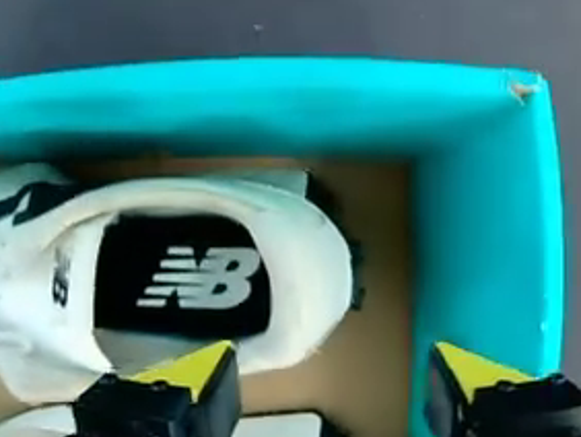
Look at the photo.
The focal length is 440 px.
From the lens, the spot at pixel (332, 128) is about 162 mm away.
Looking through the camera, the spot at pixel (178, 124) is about 156 mm away.
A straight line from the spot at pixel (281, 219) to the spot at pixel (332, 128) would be 44 mm long.
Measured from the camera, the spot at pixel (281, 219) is 142 mm away.
